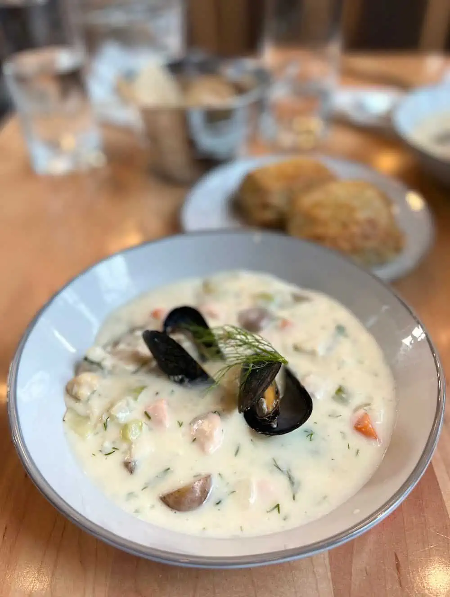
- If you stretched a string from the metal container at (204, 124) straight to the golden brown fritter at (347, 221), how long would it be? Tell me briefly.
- 13.7 centimetres
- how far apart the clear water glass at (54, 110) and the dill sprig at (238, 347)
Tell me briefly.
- Around 29.2 centimetres, point to point.
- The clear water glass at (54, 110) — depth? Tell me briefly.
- Close to 62.7 centimetres.
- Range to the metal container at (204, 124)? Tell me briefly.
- Around 58.6 centimetres.
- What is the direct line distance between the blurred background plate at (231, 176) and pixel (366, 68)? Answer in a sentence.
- It comes to 26.3 centimetres.
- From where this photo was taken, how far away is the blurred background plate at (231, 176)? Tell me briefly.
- Depth: 59.4 centimetres.
